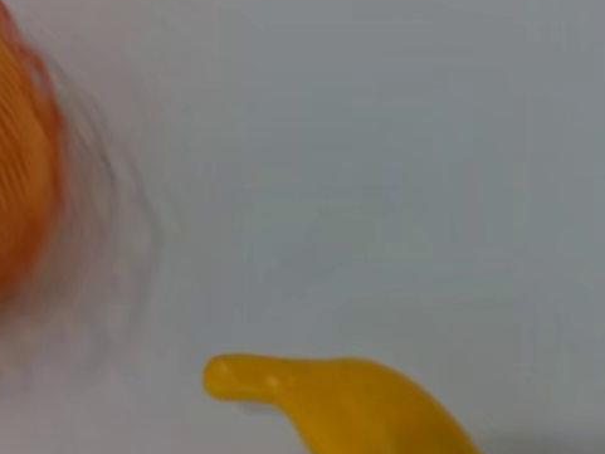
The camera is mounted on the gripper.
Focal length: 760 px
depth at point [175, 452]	25.3 centimetres
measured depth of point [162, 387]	26.4 centimetres
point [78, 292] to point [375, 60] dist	16.8 centimetres
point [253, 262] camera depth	29.4 centimetres
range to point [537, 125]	31.9 centimetres
